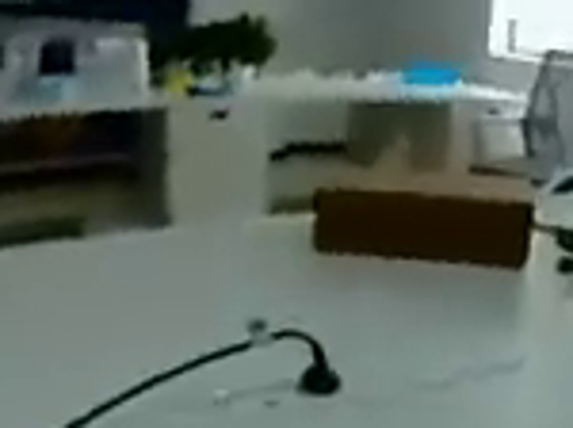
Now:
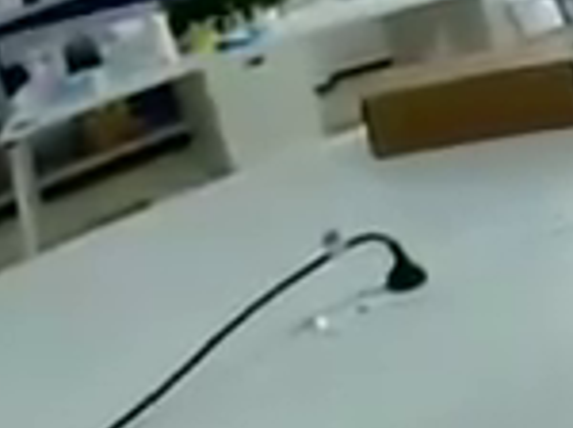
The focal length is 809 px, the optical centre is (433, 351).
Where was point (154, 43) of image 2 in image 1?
[130, 68]
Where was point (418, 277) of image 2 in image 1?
[332, 384]
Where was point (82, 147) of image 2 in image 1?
[32, 148]
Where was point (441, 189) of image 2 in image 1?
[372, 299]
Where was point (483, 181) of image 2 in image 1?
[414, 302]
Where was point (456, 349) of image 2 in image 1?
out of view
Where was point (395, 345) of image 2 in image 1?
out of view
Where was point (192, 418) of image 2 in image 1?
out of view
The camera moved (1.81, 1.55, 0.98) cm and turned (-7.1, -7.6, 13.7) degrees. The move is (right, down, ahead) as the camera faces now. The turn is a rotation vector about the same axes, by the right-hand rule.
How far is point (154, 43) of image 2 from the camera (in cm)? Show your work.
Same point in image 1: (130, 68)
Lens distortion: too large to triangulate
Estimated depth ≈ 316.9 cm
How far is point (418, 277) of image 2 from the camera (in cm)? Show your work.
Same point in image 1: (332, 384)
Lens distortion: small
Corrected for the turn = (332, 384) rotated by (7.1, 7.6, -13.7) degrees = (438, 295)
Disparity in x = 438 - 418 = 20 px
Pixels from centre = 438 - 433 = 5 px
Depth = (focal length * move right - pixels from centre * move ahead) / disparity = (809 * 1.81 - 5 * 0.98) / 20 = (1464.29 - 4.9) / 20 = 1459.39 / 20 = 73.0 cm
